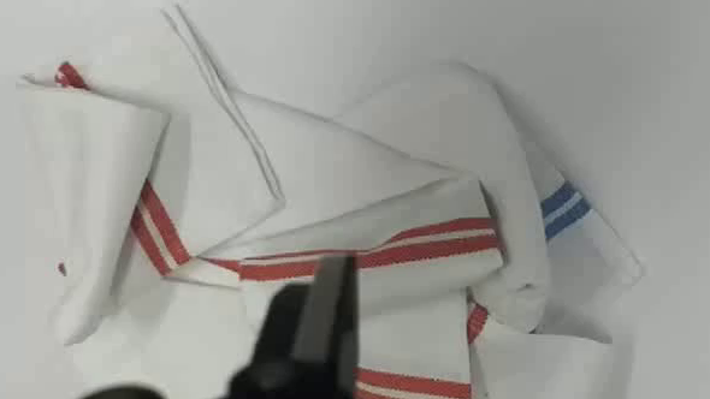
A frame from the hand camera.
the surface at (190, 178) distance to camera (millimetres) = 552
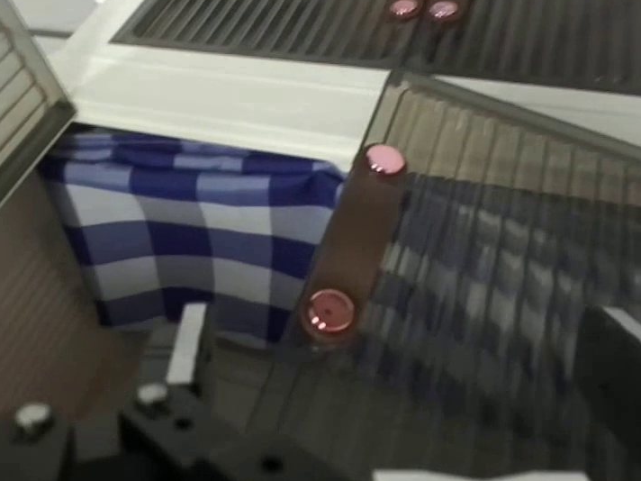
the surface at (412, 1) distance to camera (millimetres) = 432
